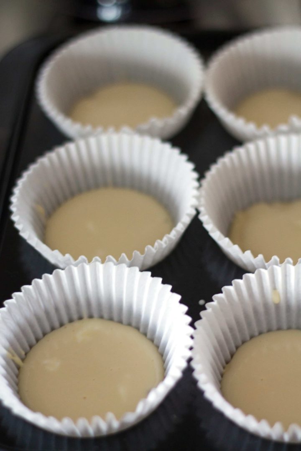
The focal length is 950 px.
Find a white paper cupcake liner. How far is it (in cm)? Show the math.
Position in the image: (100, 172)
Opposite edges: (12, 196), (196, 179)
Size in pixels = √((196 − 12)² + (196 − 179)²) = 185 px
Real size ≈ 7.4 cm
Depth = focal length × real size / size in pixels = 950 × 7.4 / 185 = 38.0 cm
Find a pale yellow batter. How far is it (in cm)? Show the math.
Position in the image: (90, 370)
Opposite edges: (18, 382), (162, 359)
Size in pixels = √((162 − 18)² + (382 − 359)²) = 146 px
Real size ≈ 5.0 cm
Depth = focal length × real size / size in pixels = 950 × 5.0 / 146 = 32.5 cm
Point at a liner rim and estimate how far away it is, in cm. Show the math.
Position in the image: (123, 256)
Opposite edges: (11, 218), (196, 204)
Size in pixels = √((196 − 11)² + (218 − 204)²) = 186 px
Real size ≈ 6.8 cm
Depth = focal length × real size / size in pixels = 950 × 6.8 / 186 = 34.7 cm
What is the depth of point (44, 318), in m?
0.334
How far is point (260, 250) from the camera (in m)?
0.364
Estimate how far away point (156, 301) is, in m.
0.326
